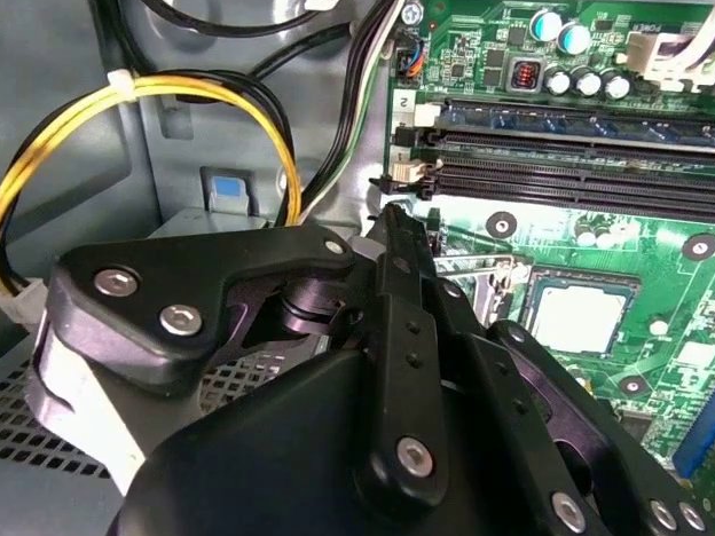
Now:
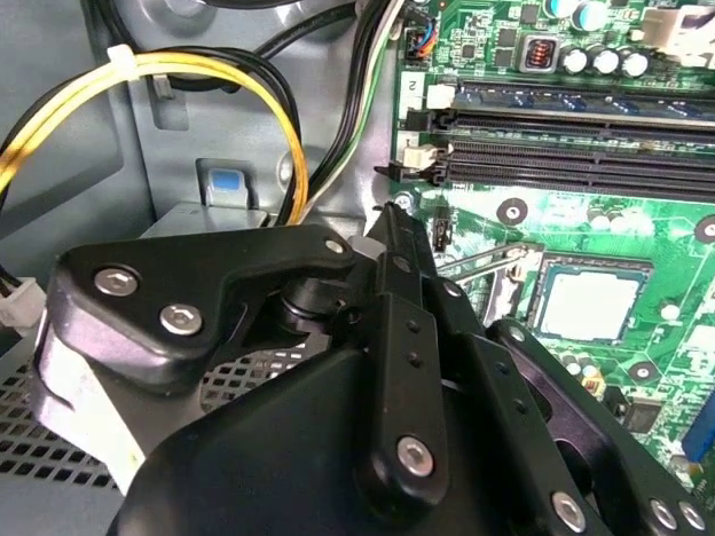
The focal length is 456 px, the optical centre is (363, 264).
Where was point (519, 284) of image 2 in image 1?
[508, 296]
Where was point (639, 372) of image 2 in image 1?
[629, 386]
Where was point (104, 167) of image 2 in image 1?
[113, 173]
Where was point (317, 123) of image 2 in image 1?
[313, 135]
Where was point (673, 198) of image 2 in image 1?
[660, 216]
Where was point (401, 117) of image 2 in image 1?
[393, 132]
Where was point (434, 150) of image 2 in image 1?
[423, 165]
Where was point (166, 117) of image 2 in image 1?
[172, 126]
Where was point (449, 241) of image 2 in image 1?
[441, 251]
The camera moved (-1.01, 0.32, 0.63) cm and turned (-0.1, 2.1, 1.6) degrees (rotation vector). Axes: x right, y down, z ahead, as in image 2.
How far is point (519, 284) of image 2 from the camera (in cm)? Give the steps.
Match in image 1: (508, 296)
Lens distortion: small
With the camera's turn undone = (508, 296) rotated by (0.1, -2.1, -1.6) degrees = (491, 291)
Shift in x = 491 - 519 = -28 px
Pixels from centre = 491 - 363 = 128 px
Depth = (focal length * move right - pixels from centre * move ahead) / shift = (456 * (-1.01) - 128 * 0.63) / (-28) = (-460.56 - 80.64) / (-28) = -541.2 / (-28) = 19.3 cm
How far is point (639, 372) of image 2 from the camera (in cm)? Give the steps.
Match in image 1: (629, 386)
Lens distortion: small
With the camera's turn undone = (629, 386) rotated by (0.1, -2.1, -1.6) degrees = (610, 376)
Shift in x = 610 - 639 = -29 px
Pixels from centre = 610 - 363 = 247 px
Depth = (focal length * move right - pixels from centre * move ahead) / shift = (456 * (-1.01) - 247 * 0.63) / (-29) = (-460.56 - 155.61) / (-29) = -616.17 / (-29) = 21.2 cm
